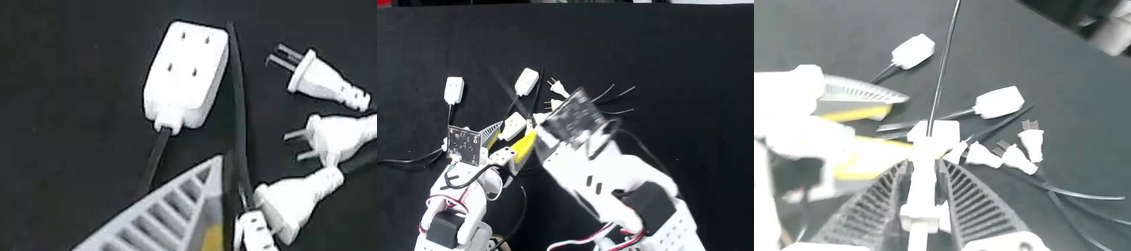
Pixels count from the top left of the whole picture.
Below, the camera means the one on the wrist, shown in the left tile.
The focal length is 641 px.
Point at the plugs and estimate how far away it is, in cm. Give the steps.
Location: (336, 137)
Opposite edges: (339, 116), (340, 162)
Apparent span = √((340 − 339)² + (162 − 116)²) = 46 px
Real span ≈ 2.1 cm
Distance = focal length × real span / apparent span = 641 × 2.1 / 46 = 29.3 cm
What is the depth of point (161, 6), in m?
0.348
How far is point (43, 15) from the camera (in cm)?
33.4
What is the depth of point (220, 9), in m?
0.352
